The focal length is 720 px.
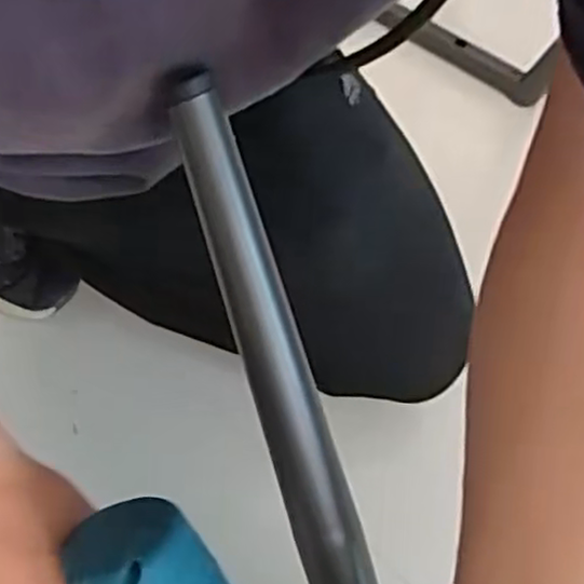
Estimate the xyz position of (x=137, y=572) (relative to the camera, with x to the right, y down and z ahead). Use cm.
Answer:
(-5.0, 9.2, 22.1)

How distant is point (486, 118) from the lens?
0.973m

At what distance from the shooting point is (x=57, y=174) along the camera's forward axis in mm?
359

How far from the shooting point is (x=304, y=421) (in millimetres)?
311

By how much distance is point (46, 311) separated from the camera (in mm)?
671

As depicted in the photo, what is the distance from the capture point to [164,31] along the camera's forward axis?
25.2cm

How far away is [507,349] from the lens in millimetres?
295

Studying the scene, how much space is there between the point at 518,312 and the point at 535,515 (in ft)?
0.242

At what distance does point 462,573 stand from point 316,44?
0.696 feet

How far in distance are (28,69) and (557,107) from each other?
182 millimetres

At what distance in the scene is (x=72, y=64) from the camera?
0.246m

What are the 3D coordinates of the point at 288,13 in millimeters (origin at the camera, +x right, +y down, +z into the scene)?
(-5, -86, 252)

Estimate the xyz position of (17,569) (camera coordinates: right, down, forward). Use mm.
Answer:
(-101, 102, 241)

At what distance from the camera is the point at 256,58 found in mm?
267

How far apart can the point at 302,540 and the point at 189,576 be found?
11.2 centimetres

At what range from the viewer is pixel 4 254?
64.2 centimetres
